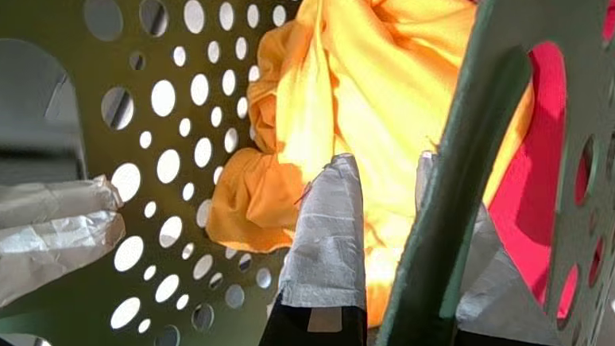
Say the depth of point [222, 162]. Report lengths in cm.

Around 26.7 centimeters.

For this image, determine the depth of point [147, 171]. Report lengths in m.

Approximately 0.237 meters.

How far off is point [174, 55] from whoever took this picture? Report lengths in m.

Its depth is about 0.240 meters.

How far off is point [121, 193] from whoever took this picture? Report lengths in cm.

The depth is 22.6 centimeters.

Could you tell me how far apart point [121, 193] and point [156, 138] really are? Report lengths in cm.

Close to 3.0 centimeters.

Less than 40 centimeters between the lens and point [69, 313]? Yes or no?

Yes

